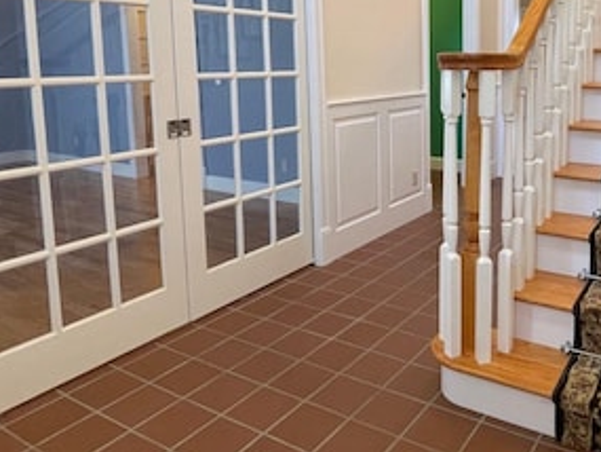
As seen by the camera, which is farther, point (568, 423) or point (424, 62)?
point (424, 62)

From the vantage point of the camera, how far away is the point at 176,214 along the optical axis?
8.58 feet

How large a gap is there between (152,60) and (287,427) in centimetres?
152

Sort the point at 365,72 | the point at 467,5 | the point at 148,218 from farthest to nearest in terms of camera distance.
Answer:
the point at 467,5, the point at 365,72, the point at 148,218

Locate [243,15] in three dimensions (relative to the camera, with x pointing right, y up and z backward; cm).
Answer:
(-27, 105, -269)

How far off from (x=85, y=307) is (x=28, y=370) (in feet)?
0.88

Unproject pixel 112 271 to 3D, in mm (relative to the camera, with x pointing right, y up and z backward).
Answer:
(-698, -140, -2501)

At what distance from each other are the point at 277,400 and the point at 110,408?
0.57m

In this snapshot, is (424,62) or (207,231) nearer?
(207,231)

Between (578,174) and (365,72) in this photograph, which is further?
(365,72)

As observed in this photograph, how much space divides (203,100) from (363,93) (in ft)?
3.54

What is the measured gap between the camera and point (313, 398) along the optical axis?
6.98ft

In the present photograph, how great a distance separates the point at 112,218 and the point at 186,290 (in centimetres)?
50

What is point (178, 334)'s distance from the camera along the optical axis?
2.71 m

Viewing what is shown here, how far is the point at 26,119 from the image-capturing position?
86.0 inches

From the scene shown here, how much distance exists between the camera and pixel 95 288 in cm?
253

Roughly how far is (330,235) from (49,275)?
1438 mm

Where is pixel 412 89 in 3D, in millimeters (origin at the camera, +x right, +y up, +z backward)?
(785, 957, -3644)

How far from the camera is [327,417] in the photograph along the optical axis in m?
2.02

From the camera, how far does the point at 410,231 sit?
12.1 feet

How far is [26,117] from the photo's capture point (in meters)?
2.19

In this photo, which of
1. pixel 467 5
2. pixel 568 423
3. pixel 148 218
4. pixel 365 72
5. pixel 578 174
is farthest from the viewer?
pixel 467 5

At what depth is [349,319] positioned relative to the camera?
2.64m
